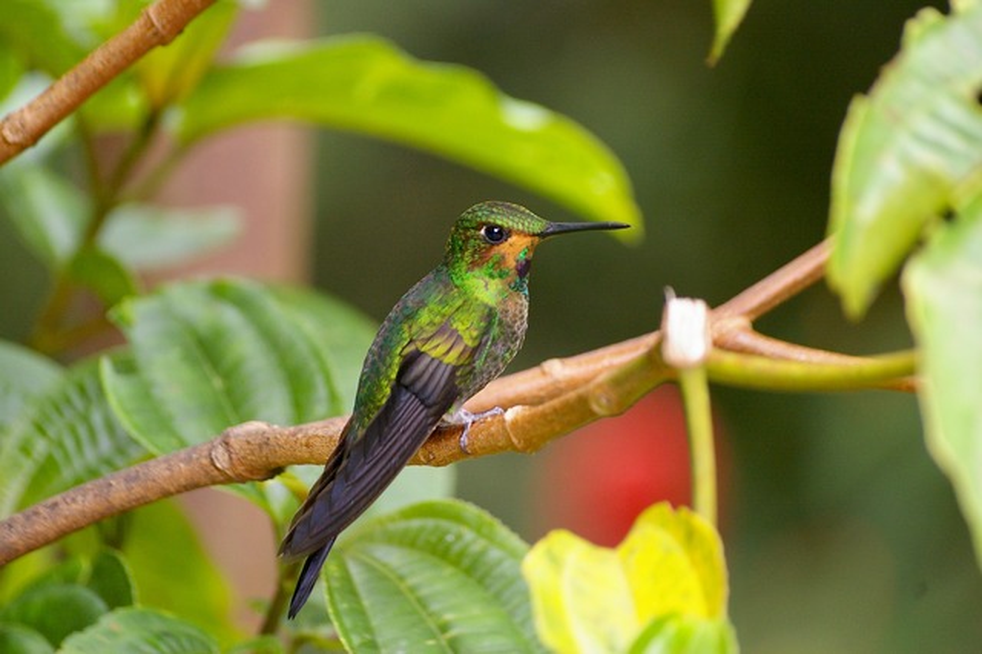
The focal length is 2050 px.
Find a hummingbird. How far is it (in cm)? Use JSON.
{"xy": [427, 370], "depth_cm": 45.1}
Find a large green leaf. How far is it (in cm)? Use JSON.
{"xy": [413, 114], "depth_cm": 59.8}
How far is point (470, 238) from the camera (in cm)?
48.2
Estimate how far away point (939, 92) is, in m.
0.31
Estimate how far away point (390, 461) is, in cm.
41.3
